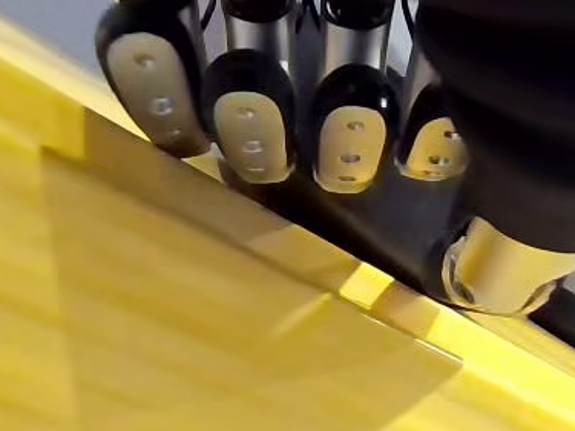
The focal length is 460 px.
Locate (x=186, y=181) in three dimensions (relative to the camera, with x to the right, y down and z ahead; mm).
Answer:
(-18, -6, 88)

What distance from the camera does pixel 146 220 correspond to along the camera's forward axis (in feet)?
0.29

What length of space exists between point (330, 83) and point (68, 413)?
0.08m

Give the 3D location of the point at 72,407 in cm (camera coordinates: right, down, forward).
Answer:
(-3.7, 3.3, 9.0)

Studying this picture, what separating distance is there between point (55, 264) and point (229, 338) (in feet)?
0.11

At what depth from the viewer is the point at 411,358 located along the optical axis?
0.10 m

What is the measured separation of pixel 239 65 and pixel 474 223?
5.5cm

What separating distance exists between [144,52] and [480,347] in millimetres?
92

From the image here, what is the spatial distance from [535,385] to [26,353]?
4.15 inches

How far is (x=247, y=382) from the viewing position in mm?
95

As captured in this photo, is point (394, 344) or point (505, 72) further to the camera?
point (394, 344)

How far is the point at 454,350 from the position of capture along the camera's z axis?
0.10 meters

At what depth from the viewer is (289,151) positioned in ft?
0.33

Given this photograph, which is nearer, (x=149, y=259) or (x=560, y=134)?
(x=560, y=134)

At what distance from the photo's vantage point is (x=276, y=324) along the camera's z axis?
9.4cm

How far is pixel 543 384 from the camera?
0.345ft

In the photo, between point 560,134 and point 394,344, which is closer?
point 560,134

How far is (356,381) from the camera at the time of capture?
0.322ft

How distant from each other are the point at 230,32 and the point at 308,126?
0.03m

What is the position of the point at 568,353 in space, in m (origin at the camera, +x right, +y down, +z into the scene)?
(0.072, 0.036, 0.112)

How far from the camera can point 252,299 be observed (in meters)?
0.09
